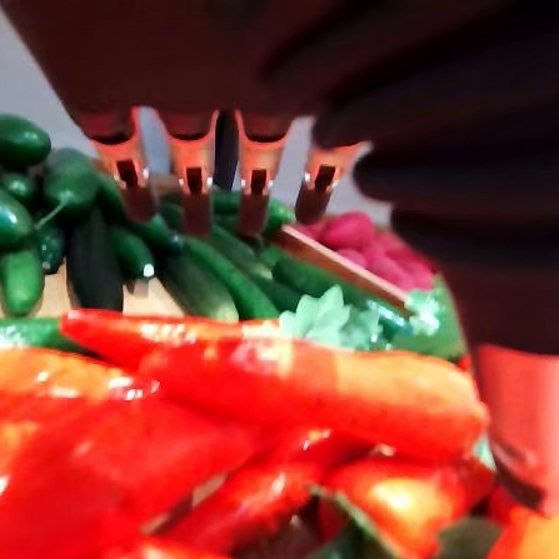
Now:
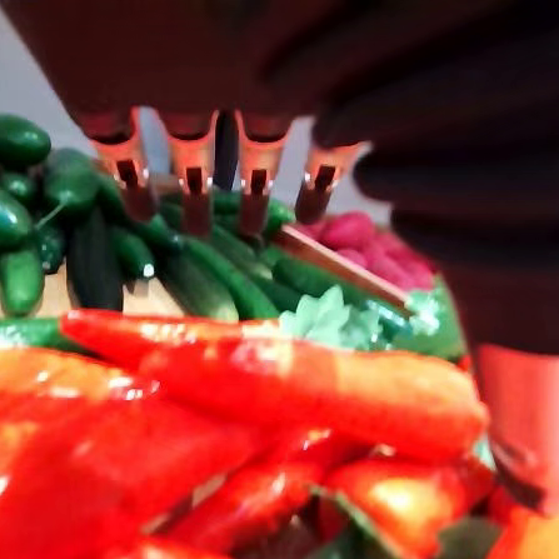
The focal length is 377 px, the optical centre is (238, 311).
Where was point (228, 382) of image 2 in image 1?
moved
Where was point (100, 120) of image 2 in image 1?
on the gripper
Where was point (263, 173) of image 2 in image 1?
on the gripper
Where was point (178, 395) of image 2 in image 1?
moved
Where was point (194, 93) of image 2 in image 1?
on the gripper
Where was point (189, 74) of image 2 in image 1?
on the gripper
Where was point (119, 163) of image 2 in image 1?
on the gripper
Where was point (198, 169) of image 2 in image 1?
on the gripper
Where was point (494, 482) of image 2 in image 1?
on the gripper
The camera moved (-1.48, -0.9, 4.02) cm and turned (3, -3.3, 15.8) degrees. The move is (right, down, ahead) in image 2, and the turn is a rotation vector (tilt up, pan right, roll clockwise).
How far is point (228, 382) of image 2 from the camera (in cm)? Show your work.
In image 1: it moved, so can't triangulate
Depth by eye: about 9.8 cm
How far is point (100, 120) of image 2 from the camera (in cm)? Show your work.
In image 1: it moves with the camera, so can't triangulate
Depth by eye: about 10.4 cm
